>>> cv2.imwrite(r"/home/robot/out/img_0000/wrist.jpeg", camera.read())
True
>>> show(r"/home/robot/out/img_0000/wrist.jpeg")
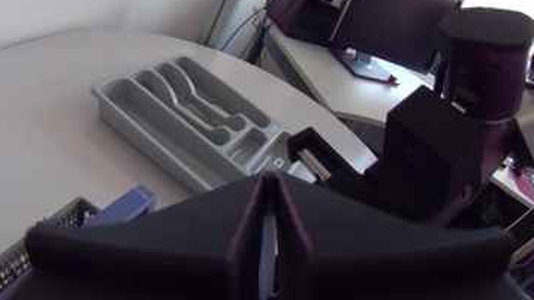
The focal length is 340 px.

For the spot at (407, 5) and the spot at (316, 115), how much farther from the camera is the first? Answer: 1.0 ft.
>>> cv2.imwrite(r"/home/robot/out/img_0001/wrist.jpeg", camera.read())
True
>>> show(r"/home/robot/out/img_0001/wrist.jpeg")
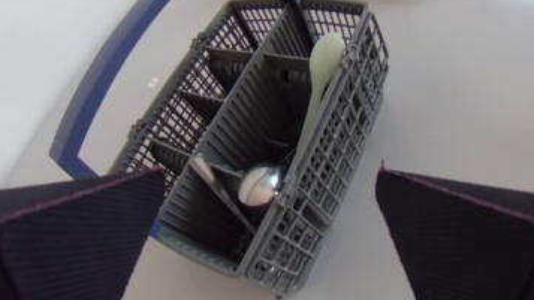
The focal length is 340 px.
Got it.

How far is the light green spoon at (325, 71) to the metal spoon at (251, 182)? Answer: 0.3 ft.
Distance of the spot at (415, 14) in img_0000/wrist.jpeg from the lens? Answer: 4.2 ft.
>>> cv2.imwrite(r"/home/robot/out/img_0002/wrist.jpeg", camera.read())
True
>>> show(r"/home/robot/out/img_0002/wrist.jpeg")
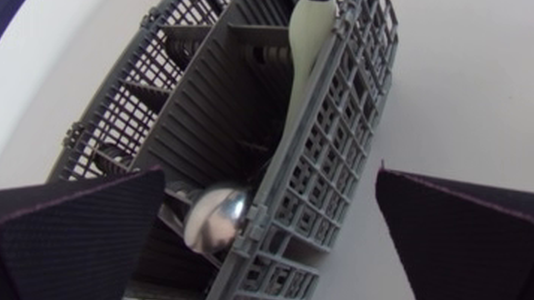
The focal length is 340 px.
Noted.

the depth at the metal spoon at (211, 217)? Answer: 0.4 ft.
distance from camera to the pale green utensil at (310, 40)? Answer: 0.5 ft.
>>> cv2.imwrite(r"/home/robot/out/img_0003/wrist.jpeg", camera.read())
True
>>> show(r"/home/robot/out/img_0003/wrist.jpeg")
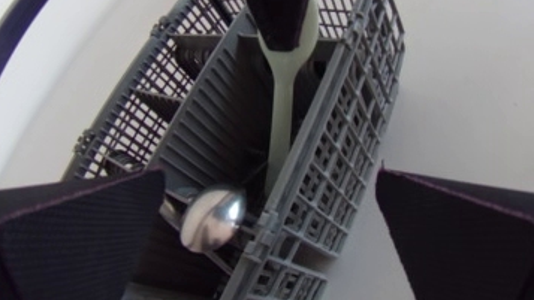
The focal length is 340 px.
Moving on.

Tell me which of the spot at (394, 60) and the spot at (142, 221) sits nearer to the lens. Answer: The spot at (142, 221).
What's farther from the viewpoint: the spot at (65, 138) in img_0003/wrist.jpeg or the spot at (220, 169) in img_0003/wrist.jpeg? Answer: The spot at (65, 138) in img_0003/wrist.jpeg.
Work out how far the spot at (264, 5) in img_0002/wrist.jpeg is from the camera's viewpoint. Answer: 0.7 ft.
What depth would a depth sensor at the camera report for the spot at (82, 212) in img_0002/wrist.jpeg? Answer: 0.2 ft.
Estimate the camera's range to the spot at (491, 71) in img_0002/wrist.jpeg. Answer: 0.7 ft.
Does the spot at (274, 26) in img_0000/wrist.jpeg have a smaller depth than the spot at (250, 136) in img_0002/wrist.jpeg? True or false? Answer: False.
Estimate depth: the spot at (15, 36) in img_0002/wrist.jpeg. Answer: 1.6 ft.
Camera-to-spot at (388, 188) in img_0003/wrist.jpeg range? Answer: 0.3 ft.
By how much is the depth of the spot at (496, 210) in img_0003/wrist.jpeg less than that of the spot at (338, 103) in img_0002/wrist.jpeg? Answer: 0.4 ft.
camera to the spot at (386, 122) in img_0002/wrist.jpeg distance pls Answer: 0.8 ft.
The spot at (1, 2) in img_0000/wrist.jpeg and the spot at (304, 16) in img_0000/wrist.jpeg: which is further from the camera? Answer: The spot at (304, 16) in img_0000/wrist.jpeg.
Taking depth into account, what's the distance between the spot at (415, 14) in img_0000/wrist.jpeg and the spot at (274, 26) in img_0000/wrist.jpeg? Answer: 2.0 ft.
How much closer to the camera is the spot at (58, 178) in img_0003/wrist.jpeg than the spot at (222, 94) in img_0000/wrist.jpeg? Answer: 1.1 ft.
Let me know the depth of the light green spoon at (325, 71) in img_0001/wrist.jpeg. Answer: 0.8 ft.
